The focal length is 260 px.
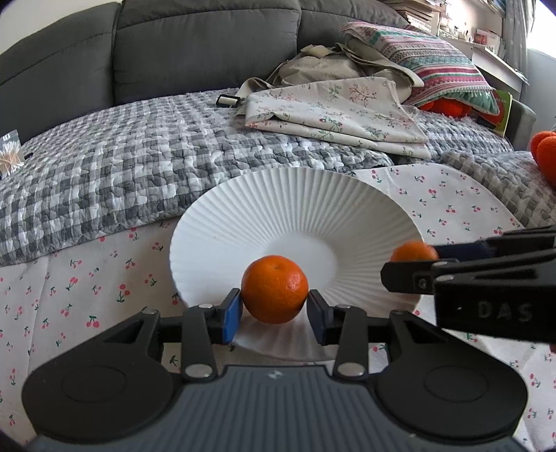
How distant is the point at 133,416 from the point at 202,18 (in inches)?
33.34

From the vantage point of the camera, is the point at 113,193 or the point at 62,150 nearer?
the point at 113,193

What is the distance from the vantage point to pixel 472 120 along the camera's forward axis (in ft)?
1.788

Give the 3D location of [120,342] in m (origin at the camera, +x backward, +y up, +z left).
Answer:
(-0.072, -0.037, 0.053)

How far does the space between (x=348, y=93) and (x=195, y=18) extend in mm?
520

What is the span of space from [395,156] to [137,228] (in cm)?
38.3

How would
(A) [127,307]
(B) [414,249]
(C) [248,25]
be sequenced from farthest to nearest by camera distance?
(C) [248,25] → (A) [127,307] → (B) [414,249]

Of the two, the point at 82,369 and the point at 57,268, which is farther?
the point at 57,268

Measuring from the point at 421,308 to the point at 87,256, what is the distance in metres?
0.340

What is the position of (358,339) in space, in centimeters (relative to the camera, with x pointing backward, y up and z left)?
(-7.5, -3.4, -2.7)

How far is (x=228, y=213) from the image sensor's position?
9.77 inches

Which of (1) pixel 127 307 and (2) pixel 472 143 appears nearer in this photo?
(1) pixel 127 307

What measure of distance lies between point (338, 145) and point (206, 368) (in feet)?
1.133

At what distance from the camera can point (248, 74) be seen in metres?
0.627

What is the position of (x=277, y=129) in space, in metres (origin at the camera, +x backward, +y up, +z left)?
(-0.331, 0.141, -0.004)

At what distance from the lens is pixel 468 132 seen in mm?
451

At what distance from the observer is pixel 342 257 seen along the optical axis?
0.762 feet

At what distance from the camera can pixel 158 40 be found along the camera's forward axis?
531 mm

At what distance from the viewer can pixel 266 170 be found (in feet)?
0.927

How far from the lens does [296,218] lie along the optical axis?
0.264 metres

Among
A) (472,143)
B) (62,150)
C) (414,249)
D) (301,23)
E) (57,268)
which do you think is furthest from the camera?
(301,23)

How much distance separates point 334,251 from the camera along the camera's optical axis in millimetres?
240

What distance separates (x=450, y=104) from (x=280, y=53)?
1.644ft
